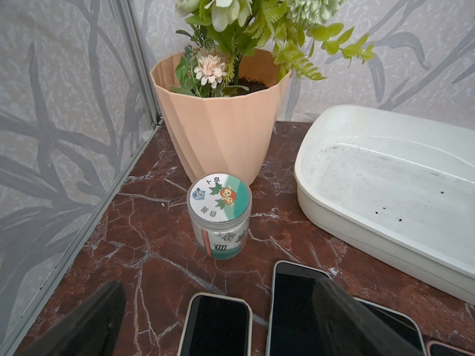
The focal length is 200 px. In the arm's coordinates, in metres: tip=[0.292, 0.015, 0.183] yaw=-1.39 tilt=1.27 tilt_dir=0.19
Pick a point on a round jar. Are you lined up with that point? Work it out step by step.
Round jar: pixel (218, 199)
Spot straight below the gripper: (224, 351)
Gap right in the picture ≈ -0.004 m
Gap up in the picture ≈ 0.129 m
Picture right, in the arm's axes = (cos(yaw), sin(yaw)) = (cos(-1.39), sin(-1.39)) = (0.180, -0.984)
Picture up, in the arm's axes = (-sin(yaw), cos(yaw)) = (0.984, 0.180)
Move = gap right × picture right + gap up × picture up = -0.004 × (0.180, -0.984) + 0.129 × (0.984, 0.180) = (0.126, 0.027) m
New position = tip + move = (0.292, 0.015) + (0.126, 0.027) = (0.418, 0.042) m
Length of the move = √(0.126² + 0.027²) = 0.129 m
Lined up (within 0.02 m)? 0.129 ≥ 0.02, so no
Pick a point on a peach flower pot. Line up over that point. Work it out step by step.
Peach flower pot: pixel (220, 130)
Spot straight below the gripper: (224, 351)
Gap right in the picture ≈ 0.001 m
Gap up in the picture ≈ 0.183 m
Picture right, in the arm's axes = (cos(yaw), sin(yaw)) = (cos(-1.39), sin(-1.39)) = (0.180, -0.984)
Picture up, in the arm's axes = (-sin(yaw), cos(yaw)) = (0.984, 0.180)
Move = gap right × picture right + gap up × picture up = 0.001 × (0.180, -0.984) + 0.183 × (0.984, 0.180) = (0.180, 0.032) m
New position = tip + move = (0.292, 0.015) + (0.180, 0.032) = (0.472, 0.047) m
Length of the move = √(0.180² + 0.032²) = 0.183 m
Lined up before the move (within 0.02 m)? 0.183 ≥ 0.02, so no
